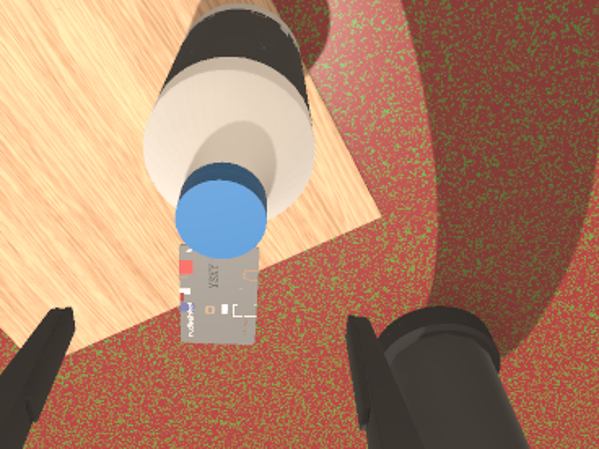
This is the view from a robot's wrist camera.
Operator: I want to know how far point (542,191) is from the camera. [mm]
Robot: 402 mm
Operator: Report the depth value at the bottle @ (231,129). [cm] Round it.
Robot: 22 cm
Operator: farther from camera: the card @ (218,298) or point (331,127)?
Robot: the card @ (218,298)
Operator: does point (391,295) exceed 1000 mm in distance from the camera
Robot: nope
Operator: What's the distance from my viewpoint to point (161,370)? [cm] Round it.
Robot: 47 cm
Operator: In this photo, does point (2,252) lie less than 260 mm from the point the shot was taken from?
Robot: nope
